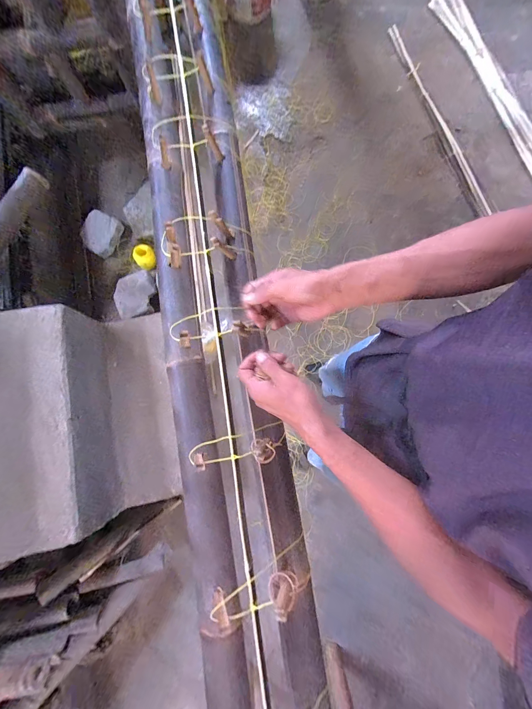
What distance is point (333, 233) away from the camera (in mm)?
1480

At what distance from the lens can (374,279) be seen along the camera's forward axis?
34.1 centimetres

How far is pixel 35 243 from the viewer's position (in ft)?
4.040

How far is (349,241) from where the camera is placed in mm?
1583

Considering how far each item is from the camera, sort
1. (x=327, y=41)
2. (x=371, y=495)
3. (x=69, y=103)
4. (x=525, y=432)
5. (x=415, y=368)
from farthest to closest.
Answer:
(x=327, y=41) > (x=69, y=103) > (x=415, y=368) > (x=371, y=495) > (x=525, y=432)

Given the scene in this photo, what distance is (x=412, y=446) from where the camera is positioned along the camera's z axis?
0.331 m

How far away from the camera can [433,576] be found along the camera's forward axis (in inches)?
11.01

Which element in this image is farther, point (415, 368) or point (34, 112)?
point (34, 112)

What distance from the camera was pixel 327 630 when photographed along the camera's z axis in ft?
3.724

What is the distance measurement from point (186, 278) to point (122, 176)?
131.1 centimetres

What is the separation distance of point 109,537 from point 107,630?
0.959 ft

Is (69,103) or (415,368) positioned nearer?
(415,368)

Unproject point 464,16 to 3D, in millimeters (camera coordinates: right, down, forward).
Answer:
(1146, -1956, 1644)

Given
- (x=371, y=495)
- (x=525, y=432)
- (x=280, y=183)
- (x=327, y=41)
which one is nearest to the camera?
(x=525, y=432)

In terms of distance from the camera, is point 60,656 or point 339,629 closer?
point 60,656

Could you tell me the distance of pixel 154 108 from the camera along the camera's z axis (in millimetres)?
535

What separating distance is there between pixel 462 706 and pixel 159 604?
1282 millimetres

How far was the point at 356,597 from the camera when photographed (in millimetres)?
1209

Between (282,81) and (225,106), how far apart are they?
59.67 inches

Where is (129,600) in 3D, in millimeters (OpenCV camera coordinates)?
(-521, 940, 1088)

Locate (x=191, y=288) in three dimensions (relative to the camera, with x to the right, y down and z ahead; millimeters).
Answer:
(-129, -114, 489)

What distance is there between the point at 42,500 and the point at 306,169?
1832 mm

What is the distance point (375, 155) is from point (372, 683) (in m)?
2.422
